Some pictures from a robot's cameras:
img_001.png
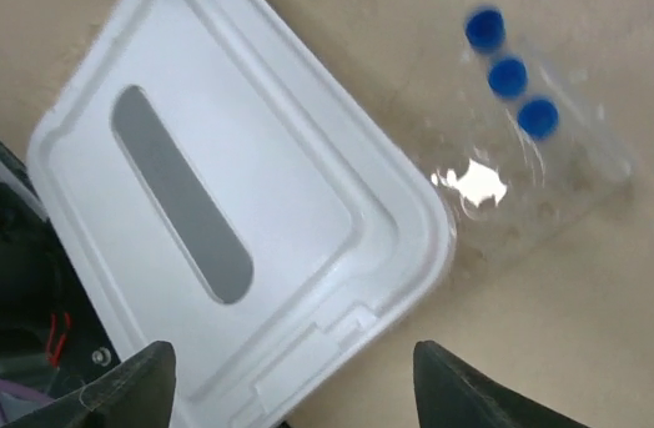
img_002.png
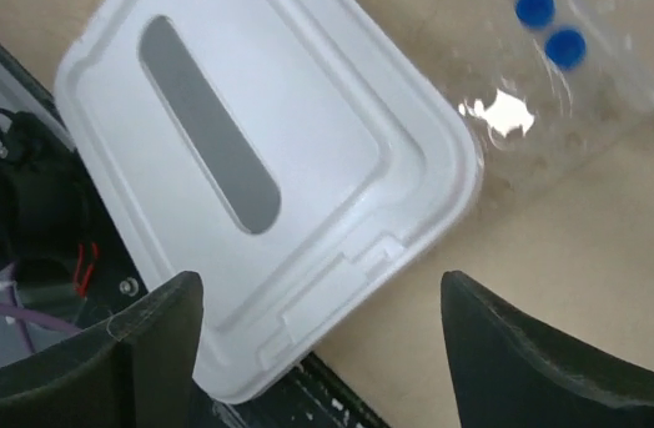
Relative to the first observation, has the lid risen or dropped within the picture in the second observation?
risen
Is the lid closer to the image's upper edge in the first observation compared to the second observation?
no
